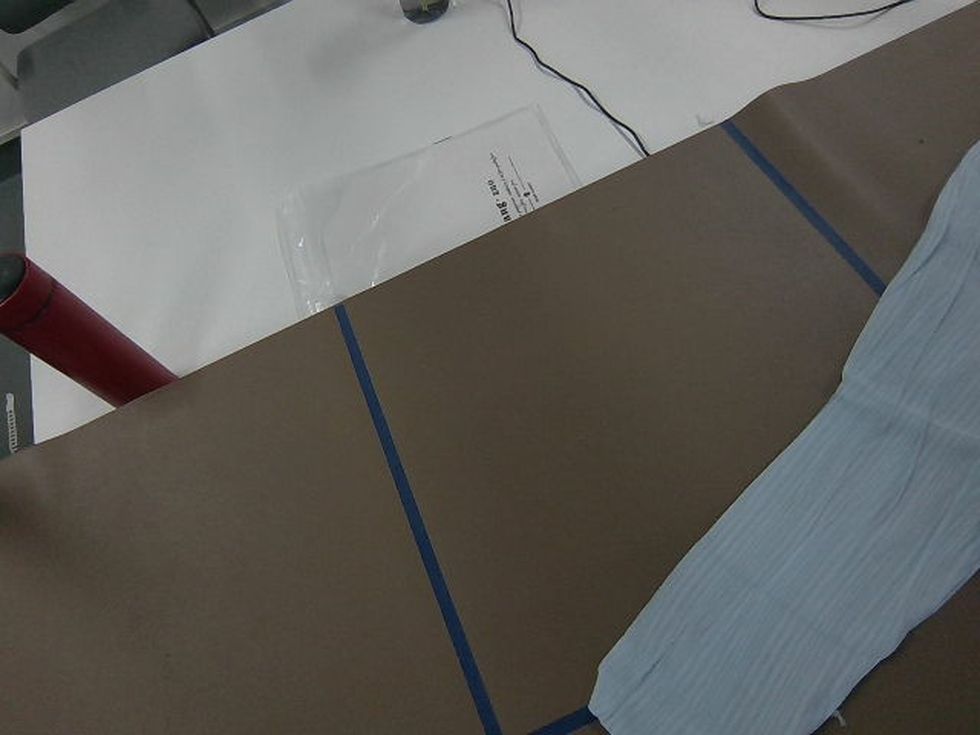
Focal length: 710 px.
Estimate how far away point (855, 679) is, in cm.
43.1
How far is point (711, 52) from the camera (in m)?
0.859
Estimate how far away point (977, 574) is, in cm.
44.3
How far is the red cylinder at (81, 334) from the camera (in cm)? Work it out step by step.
Real size ≈ 5.9 cm
Endpoints: (55, 367), (97, 315)
Apparent size = √((97 − 55)² + (367 − 315)²) = 67 px
Depth = focal length × real size / apparent size = 710 × 5.9 / 67 = 62.5 cm
